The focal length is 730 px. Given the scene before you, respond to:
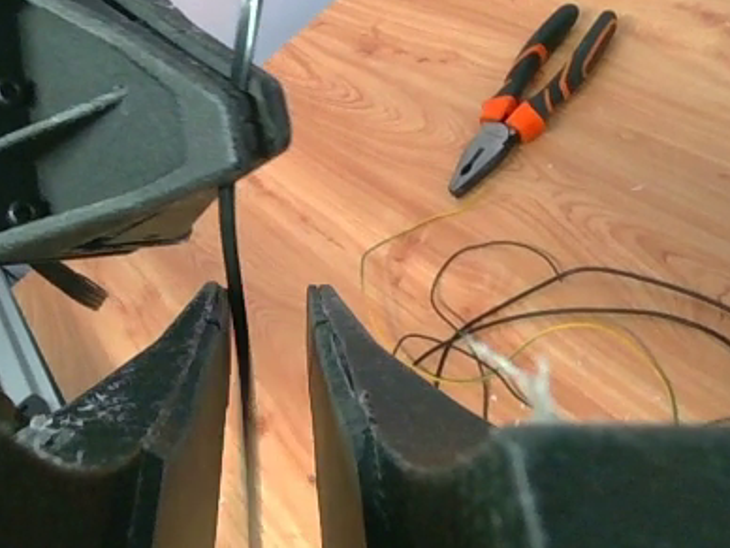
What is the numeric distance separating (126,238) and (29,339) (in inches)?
22.30

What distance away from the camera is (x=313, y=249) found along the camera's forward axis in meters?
0.592

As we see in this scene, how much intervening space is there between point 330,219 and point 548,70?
0.214 meters

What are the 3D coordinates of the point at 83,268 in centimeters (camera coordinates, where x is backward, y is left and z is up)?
(-69.1, 27.5, 0.5)

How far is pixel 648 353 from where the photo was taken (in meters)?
0.448

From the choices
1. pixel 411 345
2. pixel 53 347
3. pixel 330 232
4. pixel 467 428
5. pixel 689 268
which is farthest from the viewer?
pixel 53 347

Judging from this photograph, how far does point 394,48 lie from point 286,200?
0.633 feet

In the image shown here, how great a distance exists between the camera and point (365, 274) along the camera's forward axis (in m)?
0.558

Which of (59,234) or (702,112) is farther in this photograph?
(702,112)

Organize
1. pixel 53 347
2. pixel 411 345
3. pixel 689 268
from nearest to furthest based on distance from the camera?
pixel 689 268
pixel 411 345
pixel 53 347

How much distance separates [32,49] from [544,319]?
0.384m

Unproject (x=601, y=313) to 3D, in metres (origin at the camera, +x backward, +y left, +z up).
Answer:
(-0.472, -0.142, -0.023)

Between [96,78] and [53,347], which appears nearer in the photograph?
[96,78]

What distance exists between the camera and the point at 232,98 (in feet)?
0.388

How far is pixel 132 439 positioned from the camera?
72 mm

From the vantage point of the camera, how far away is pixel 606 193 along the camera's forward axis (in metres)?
0.519

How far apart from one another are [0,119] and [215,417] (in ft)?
0.372

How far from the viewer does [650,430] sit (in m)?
0.037

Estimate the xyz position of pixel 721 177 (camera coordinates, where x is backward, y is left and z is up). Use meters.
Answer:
(-0.493, -0.226, 0.063)

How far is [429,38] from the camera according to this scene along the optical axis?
0.687 metres

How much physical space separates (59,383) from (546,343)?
407 millimetres

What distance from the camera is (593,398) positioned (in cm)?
44.4

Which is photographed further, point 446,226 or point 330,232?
point 330,232
